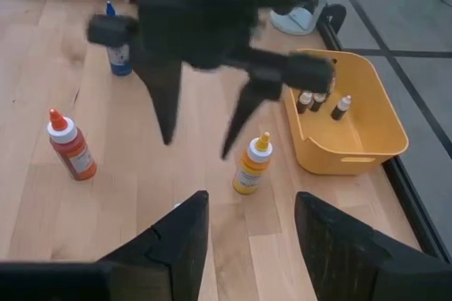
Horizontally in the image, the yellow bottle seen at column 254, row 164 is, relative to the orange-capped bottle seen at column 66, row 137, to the right.
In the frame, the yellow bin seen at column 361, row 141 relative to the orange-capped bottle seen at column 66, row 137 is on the right.
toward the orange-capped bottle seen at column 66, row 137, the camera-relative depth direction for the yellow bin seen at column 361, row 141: closer
